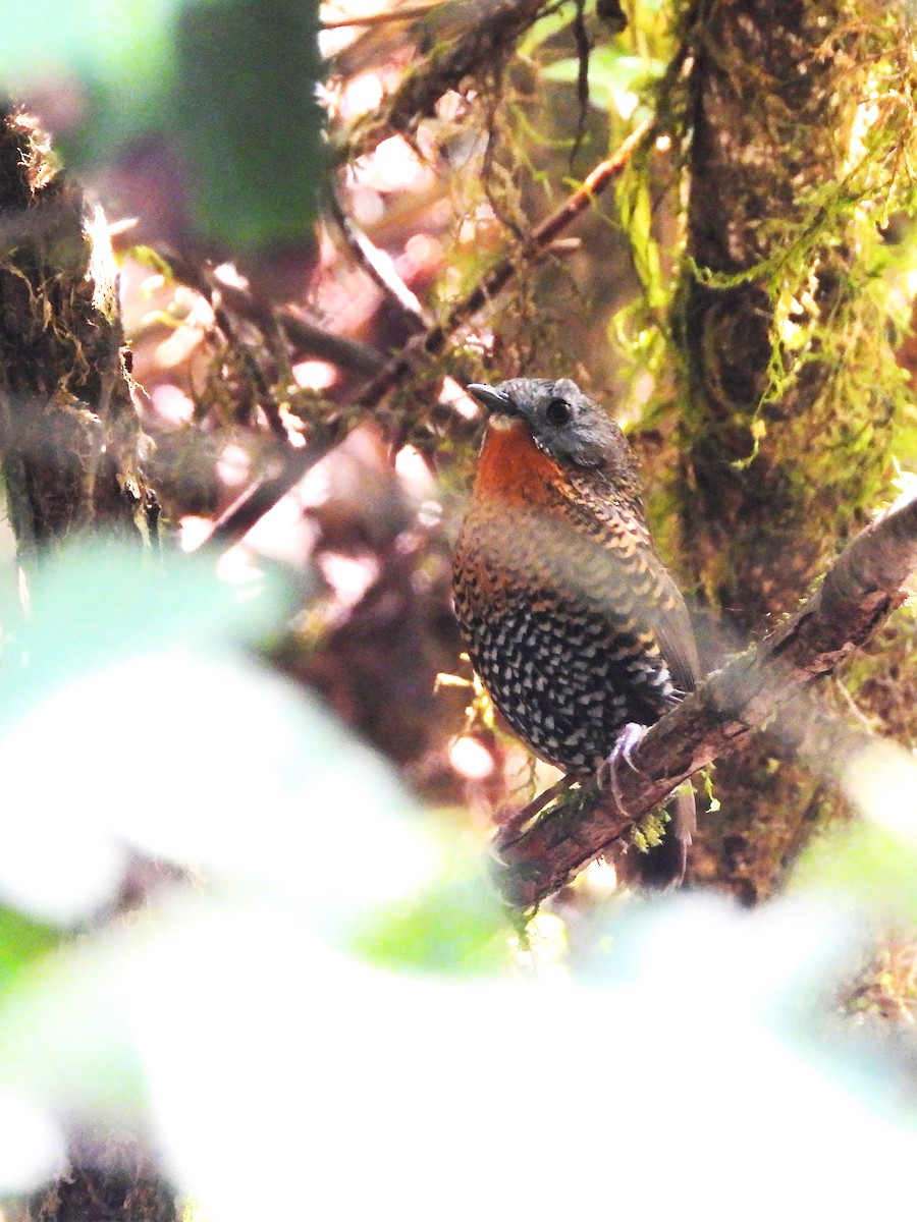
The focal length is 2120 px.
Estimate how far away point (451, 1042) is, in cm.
23.3
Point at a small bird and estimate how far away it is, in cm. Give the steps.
Location: (570, 591)
Edges: (519, 378), (647, 880)
Span in pixels = √((647 - 519)² + (880 - 378)²) = 518 px
Physical span ≈ 11.9 cm
Depth = focal length × physical span / span in pixels = 2120 × 11.9 / 518 = 48.7 cm
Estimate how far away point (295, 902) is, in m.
0.235
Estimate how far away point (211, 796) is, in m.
0.233
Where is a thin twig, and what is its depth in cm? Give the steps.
Location: (418, 350)
Edges: (213, 545), (653, 127)
Span in pixels = √((653 - 213)² + (545 - 127)²) = 607 px
Physical span ≈ 16.3 cm
Depth = focal length × physical span / span in pixels = 2120 × 16.3 / 607 = 56.9 cm
